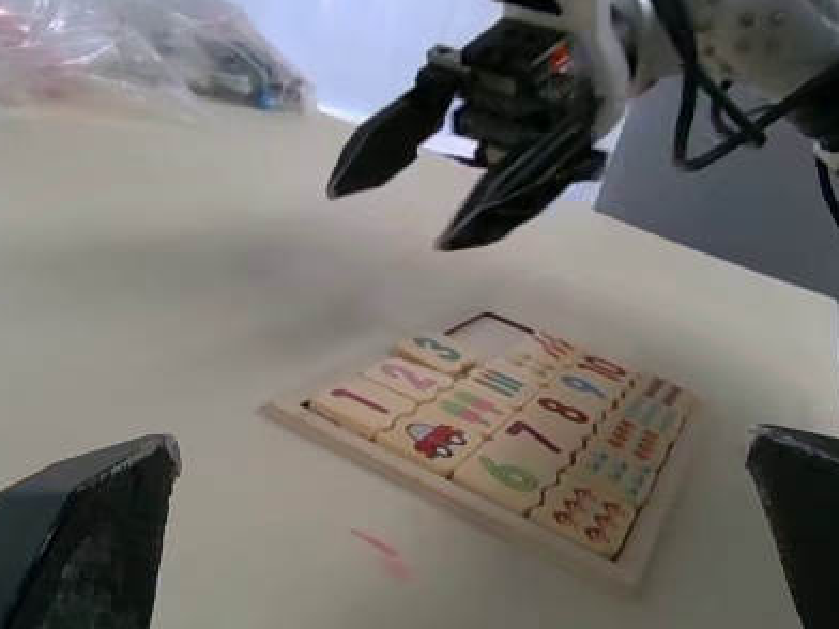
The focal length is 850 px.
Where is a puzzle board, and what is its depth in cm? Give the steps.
Pixel: (559, 446)
Edges: (373, 355), (672, 499)
Size in pixels = sqrt((672 - 373)**2 + (499 - 355)**2) = 332 px
Physical size ~ 12.4 cm
Distance from the camera = focal length * physical size / size in pixels = 850 * 12.4 / 332 = 31.7 cm
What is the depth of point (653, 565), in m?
0.25
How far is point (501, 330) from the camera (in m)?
0.42
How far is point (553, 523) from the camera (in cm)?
24.9
